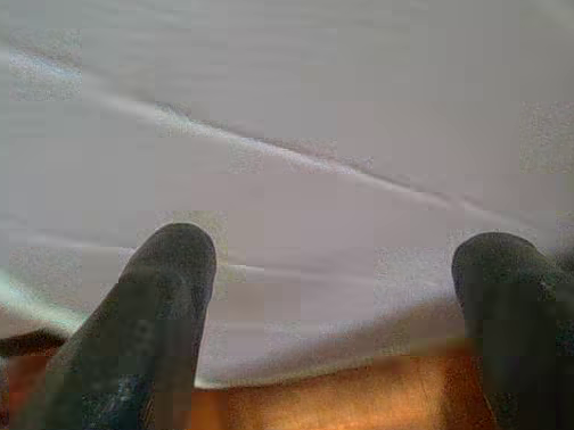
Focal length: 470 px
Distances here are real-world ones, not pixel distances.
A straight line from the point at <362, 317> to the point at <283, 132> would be 334 mm long.
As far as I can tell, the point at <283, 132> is 189 mm from the camera.
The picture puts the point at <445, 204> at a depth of 279 mm.
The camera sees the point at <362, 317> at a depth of 479 mm.
